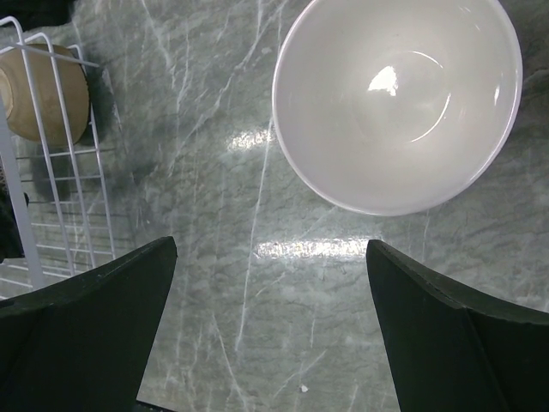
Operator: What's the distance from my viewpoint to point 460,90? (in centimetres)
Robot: I'd say 17.8 centimetres.
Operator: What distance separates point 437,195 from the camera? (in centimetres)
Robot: Close to 16.0 centimetres.
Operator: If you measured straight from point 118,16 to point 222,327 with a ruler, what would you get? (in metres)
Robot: The distance is about 0.345 metres.
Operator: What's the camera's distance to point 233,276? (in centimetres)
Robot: The depth is 34.3 centimetres.
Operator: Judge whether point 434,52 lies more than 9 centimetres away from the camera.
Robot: yes
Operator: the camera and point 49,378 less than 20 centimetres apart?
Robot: yes
